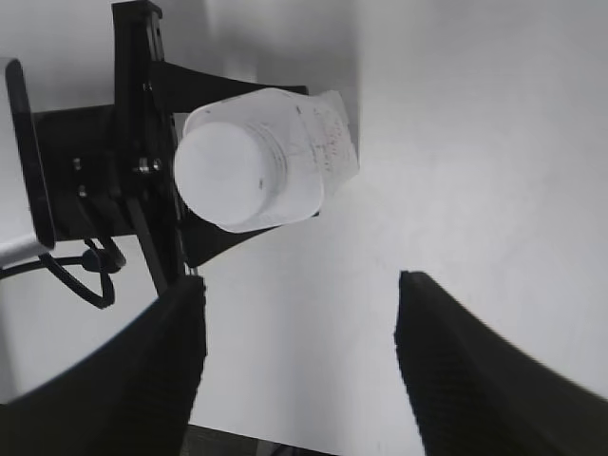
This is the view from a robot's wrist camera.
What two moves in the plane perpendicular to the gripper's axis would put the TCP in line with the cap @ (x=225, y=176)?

The move is 2.6 centimetres left and 1.5 centimetres up.

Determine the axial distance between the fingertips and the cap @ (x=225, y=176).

Still 5.9 centimetres.

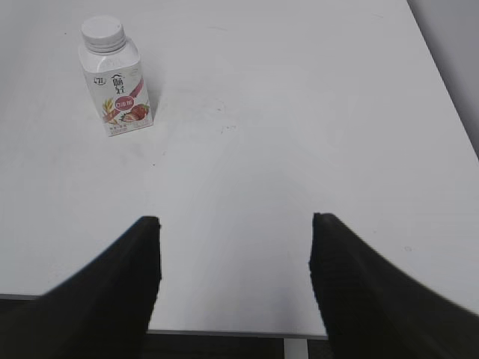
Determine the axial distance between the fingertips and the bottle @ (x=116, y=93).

Still 27.8 centimetres.

